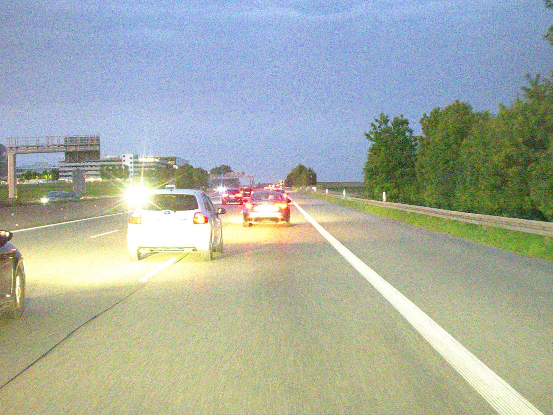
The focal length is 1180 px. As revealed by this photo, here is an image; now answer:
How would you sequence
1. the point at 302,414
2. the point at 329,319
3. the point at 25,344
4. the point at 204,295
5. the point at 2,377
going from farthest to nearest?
the point at 204,295 → the point at 329,319 → the point at 25,344 → the point at 2,377 → the point at 302,414

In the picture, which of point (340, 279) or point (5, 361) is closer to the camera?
point (5, 361)

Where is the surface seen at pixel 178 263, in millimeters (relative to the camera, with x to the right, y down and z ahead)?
(-2018, 1130, 24300)

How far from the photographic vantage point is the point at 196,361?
34.5ft

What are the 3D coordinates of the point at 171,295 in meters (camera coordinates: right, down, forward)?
(-1.50, 1.25, 17.04)

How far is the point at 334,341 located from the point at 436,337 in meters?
1.12

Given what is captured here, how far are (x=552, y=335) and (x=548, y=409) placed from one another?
4358mm

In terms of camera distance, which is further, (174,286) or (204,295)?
(174,286)

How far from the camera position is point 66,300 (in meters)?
16.2

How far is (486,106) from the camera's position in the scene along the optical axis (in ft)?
206

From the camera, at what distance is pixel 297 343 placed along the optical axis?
39.1 feet

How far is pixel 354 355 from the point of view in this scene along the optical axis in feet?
35.7

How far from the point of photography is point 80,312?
14754 mm

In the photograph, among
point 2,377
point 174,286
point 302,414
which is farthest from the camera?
point 174,286

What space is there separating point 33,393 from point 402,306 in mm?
7399

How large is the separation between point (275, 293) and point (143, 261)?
771 centimetres

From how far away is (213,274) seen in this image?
2111 cm

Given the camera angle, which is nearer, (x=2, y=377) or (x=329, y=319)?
(x=2, y=377)

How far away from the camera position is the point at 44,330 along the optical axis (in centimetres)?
1292

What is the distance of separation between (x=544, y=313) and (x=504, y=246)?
16290 mm

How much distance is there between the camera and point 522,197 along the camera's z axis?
4373cm

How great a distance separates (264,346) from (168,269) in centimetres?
1076

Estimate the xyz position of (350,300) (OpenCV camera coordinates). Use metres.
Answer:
(1.02, 1.28, 16.36)
